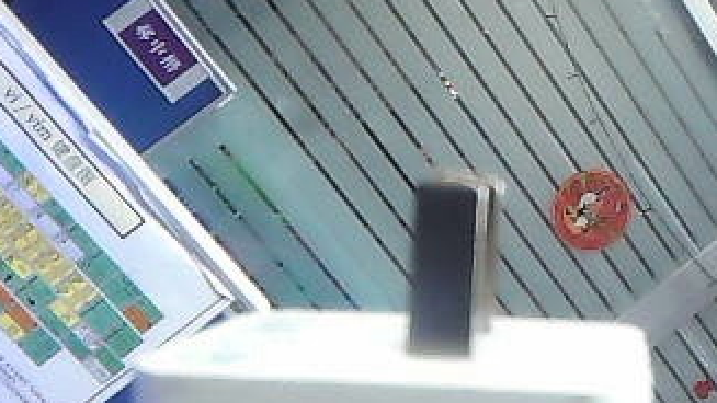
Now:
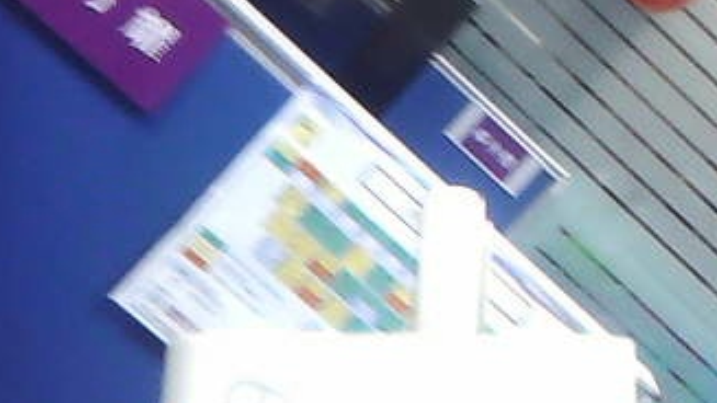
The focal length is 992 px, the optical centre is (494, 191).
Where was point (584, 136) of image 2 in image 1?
[263, 56]
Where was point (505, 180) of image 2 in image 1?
[166, 85]
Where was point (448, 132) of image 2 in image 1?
[108, 22]
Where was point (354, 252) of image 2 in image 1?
out of view
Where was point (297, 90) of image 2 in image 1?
out of view
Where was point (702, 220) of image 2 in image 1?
[370, 159]
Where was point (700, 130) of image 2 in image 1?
[381, 70]
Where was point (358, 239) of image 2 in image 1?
out of view
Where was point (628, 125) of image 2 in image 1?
[309, 52]
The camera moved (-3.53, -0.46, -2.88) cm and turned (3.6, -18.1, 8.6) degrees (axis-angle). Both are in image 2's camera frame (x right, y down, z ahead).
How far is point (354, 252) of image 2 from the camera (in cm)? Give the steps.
Match in image 1: out of view, so can't triangulate
Depth by eye ≈ 67.7 cm
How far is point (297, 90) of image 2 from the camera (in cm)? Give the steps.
Match in image 1: out of view, so can't triangulate
Depth by eye ≈ 66.8 cm
